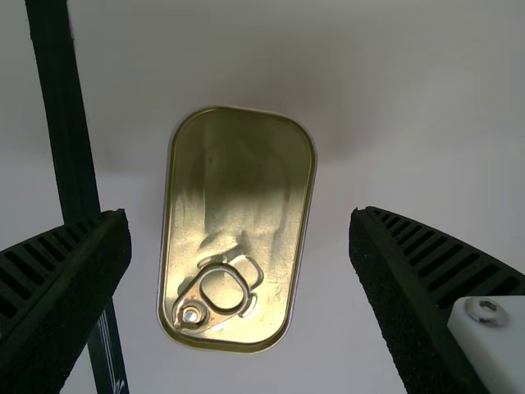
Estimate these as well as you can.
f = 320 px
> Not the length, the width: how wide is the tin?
2.2 inches
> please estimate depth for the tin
4.9 inches
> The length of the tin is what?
4.0 inches
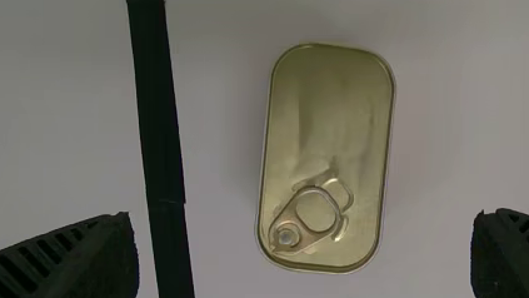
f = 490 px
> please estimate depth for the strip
10.1 inches
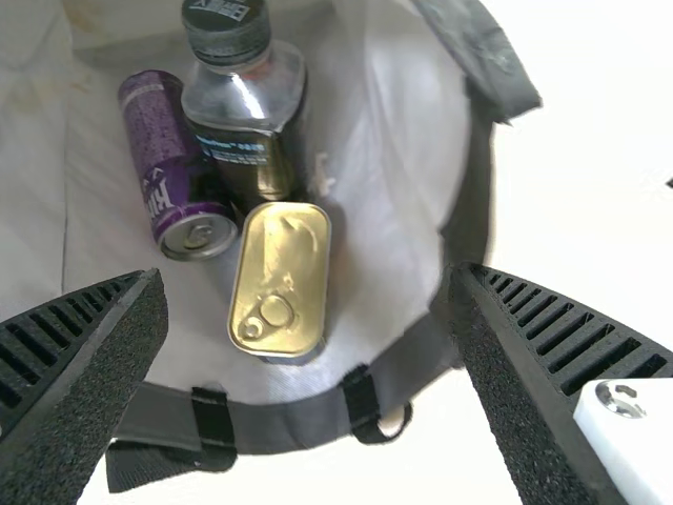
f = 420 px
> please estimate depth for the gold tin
9.8 inches
